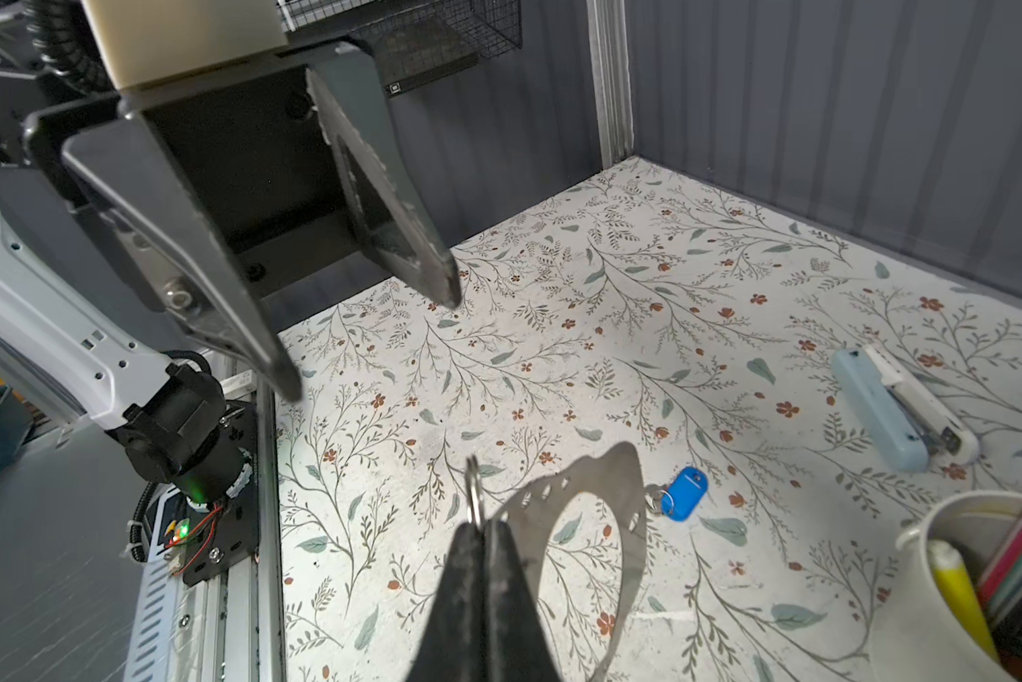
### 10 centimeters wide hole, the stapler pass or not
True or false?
true

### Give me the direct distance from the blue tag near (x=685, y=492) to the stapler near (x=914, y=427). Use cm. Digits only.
17.4

